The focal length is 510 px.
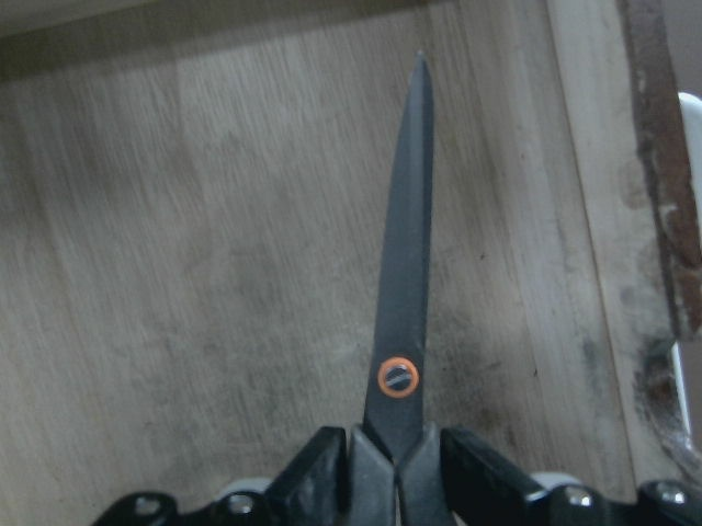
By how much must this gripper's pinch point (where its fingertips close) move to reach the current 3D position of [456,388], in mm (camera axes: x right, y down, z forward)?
(27, -12, 29)

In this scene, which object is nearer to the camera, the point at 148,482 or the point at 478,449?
the point at 478,449

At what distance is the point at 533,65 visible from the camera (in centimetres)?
15.8

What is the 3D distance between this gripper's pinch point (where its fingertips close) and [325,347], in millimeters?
41

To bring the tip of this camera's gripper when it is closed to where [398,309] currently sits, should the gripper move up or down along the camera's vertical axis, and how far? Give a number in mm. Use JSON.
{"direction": "up", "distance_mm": 47}

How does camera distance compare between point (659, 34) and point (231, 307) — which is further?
point (231, 307)

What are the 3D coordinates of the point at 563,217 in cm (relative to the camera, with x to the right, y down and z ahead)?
(6.2, -1.4, 14.9)

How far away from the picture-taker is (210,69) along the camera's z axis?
165 millimetres

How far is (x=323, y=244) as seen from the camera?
17.7cm

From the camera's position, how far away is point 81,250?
0.169 m

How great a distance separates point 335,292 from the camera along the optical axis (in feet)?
0.587

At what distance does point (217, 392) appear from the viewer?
0.179 metres

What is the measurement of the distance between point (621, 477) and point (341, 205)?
0.431 ft

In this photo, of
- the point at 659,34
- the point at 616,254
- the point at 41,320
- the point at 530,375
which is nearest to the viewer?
the point at 659,34

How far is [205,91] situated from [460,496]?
14.2 centimetres

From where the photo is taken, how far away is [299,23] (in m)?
0.165

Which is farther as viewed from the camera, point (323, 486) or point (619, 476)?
point (619, 476)

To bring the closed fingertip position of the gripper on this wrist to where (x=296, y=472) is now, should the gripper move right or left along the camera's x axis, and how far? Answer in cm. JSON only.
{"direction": "left", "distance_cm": 2.5}

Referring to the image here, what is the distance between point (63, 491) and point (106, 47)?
0.498 feet

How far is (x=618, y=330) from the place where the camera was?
14.9 centimetres

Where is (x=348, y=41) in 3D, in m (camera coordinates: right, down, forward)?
(-0.001, -0.074, 0.169)

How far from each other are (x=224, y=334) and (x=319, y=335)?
3.3 centimetres

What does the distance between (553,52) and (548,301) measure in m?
0.078

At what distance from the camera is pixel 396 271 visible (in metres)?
0.126

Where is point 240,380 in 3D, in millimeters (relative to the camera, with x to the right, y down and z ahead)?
(-39, 41, 179)

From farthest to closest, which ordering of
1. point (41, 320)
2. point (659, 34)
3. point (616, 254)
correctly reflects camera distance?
point (41, 320) → point (616, 254) → point (659, 34)
